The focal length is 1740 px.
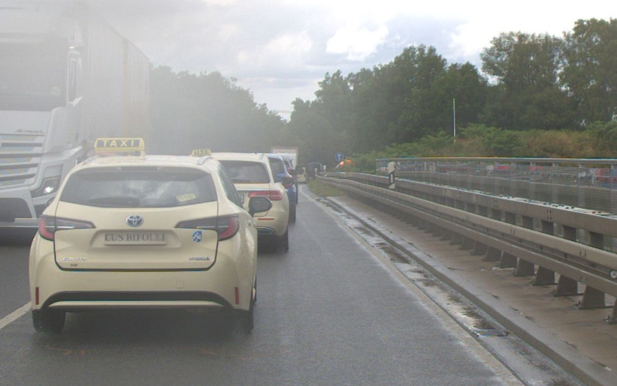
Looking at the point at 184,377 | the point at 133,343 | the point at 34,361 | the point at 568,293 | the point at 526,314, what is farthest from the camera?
the point at 568,293

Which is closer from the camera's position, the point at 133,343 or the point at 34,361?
the point at 34,361

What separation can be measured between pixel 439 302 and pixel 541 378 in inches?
218

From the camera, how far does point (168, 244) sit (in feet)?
42.4

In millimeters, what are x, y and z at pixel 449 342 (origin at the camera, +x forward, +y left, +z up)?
(13560, -1096, -1151)

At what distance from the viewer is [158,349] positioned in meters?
12.8

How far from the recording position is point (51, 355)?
13.1 metres

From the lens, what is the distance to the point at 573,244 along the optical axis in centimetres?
1499

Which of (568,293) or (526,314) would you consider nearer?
(526,314)

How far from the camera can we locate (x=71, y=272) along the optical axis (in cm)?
1280

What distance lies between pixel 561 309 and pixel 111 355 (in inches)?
180

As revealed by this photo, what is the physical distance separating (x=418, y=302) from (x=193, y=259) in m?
4.54

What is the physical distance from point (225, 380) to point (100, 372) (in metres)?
1.38

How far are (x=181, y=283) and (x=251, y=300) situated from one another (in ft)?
2.00

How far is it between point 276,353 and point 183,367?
948 mm

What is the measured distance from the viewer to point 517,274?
1920cm

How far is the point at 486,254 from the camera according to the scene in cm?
2300

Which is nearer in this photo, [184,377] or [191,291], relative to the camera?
[184,377]

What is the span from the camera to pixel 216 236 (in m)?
12.9

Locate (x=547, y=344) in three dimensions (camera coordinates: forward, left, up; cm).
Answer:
(1296, -178, -111)

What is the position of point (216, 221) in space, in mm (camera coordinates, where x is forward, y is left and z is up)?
(12934, 687, -212)

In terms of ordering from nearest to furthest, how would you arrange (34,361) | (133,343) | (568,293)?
(34,361) < (133,343) < (568,293)

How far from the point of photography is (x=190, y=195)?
13.6 meters
